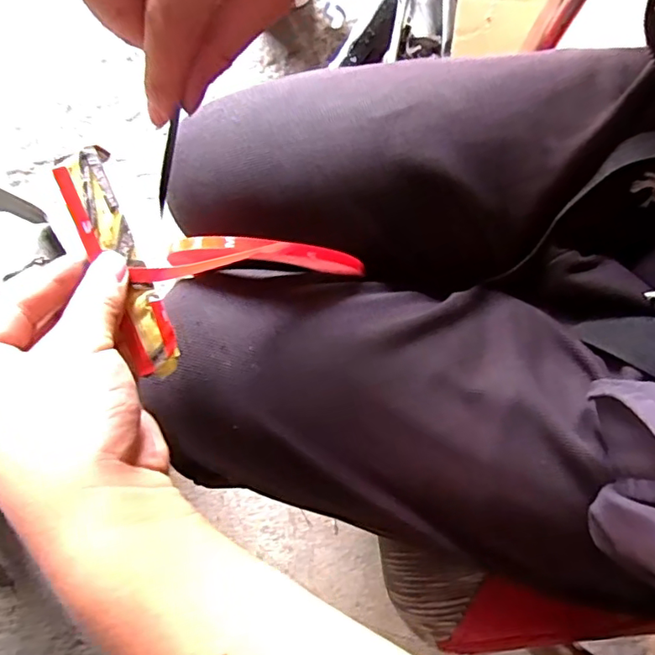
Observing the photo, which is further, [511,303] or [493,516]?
[511,303]

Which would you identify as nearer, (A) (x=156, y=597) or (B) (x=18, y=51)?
(A) (x=156, y=597)

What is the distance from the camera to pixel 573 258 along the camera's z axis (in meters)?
0.326

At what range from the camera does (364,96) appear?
337 millimetres

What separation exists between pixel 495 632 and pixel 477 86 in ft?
1.325

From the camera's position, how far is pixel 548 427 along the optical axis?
0.982ft

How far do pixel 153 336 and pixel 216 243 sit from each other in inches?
2.71

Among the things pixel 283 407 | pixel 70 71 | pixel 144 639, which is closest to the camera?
pixel 144 639

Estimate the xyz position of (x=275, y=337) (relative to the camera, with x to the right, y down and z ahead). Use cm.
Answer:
(-3.0, 0.6, 31.2)

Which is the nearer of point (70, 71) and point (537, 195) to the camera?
point (537, 195)

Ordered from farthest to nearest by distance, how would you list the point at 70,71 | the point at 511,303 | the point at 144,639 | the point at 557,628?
the point at 70,71 > the point at 557,628 > the point at 511,303 > the point at 144,639

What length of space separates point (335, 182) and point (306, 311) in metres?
0.083

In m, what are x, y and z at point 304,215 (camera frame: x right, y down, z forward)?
(-0.014, -0.070, 0.338)

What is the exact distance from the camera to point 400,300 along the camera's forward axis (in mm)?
346

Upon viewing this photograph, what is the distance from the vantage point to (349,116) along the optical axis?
0.333 metres

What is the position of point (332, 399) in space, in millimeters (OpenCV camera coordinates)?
(3, 40, 304)

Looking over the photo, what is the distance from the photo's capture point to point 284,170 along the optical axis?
335 mm

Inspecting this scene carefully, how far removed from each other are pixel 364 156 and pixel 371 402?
5.90 inches

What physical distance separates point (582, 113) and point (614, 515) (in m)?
0.241

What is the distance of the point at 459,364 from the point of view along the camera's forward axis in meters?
0.311

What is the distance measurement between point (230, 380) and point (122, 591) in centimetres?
13.7

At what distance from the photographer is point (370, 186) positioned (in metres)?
0.336

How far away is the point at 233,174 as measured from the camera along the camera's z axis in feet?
1.117
